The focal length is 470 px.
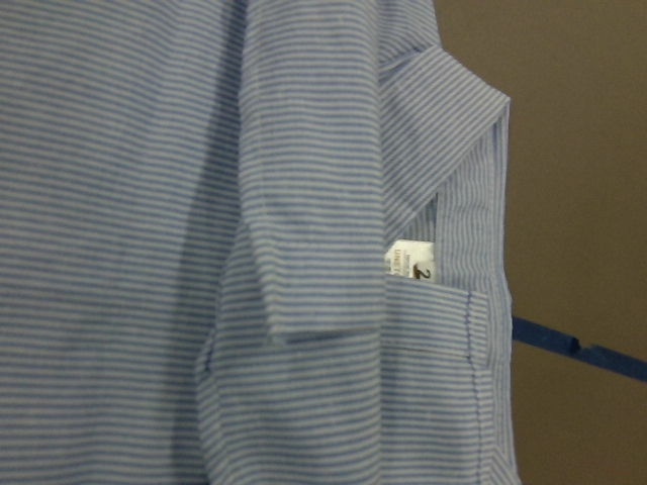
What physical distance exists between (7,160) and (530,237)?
19.8 centimetres

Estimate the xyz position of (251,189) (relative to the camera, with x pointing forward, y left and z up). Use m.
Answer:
(0.146, 0.023, 0.016)

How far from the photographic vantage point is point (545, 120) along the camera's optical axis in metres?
0.220

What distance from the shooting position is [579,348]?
20.9cm

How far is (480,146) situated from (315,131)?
0.086 metres

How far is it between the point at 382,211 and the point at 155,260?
73 mm

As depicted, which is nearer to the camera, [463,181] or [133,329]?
[133,329]

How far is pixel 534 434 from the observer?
195mm

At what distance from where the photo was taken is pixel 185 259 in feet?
0.474

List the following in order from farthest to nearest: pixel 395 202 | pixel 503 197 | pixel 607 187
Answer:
pixel 607 187, pixel 503 197, pixel 395 202

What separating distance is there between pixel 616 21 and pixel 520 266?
14.7 centimetres

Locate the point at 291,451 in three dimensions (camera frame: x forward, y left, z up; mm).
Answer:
(135, 10, -61)

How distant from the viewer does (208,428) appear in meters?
0.137

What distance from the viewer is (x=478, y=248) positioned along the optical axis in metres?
0.193

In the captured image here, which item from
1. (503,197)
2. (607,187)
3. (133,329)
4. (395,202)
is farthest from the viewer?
(607,187)

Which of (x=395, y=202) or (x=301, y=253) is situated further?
(x=395, y=202)

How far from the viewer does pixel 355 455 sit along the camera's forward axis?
13.8 cm

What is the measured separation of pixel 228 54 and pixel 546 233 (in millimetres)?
156

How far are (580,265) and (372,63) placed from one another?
137mm

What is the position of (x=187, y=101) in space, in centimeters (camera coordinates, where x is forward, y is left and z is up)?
(15.3, 4.5, 4.6)

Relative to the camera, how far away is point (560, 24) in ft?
0.750

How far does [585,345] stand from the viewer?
0.695ft

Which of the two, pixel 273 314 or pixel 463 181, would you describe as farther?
pixel 463 181
